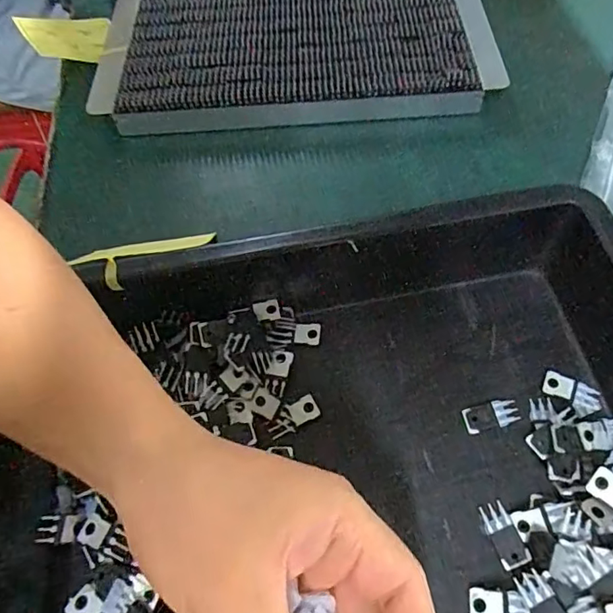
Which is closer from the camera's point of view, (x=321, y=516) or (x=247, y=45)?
(x=321, y=516)

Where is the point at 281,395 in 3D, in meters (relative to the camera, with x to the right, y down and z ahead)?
(-0.015, 0.056, 0.332)

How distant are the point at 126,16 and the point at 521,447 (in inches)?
21.56

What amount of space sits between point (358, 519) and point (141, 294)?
0.19 meters

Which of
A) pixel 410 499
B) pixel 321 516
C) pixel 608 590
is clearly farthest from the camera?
pixel 410 499

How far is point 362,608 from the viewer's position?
0.669 feet

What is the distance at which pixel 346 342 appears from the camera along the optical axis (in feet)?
1.16

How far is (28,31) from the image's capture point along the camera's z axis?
1.778 ft

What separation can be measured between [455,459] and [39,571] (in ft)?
0.79

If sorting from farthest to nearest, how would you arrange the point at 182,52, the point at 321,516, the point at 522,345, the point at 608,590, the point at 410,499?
the point at 182,52 → the point at 522,345 → the point at 410,499 → the point at 608,590 → the point at 321,516

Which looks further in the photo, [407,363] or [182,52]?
[182,52]

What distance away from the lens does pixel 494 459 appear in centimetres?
30.6

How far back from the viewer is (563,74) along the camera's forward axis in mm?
496

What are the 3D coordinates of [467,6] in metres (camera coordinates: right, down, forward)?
(0.166, -0.307, 0.503)

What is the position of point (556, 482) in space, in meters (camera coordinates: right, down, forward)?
(0.145, 0.101, 0.291)

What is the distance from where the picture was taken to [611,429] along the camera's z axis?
29.1 centimetres

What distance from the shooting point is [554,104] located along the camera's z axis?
18.67 inches

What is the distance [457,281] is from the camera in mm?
364

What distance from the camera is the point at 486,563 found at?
0.28m

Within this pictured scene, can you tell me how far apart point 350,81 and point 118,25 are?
0.836ft

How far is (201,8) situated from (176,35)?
0.05 meters

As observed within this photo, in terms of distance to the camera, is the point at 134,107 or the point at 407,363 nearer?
the point at 407,363

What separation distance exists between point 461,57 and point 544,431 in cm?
34.5
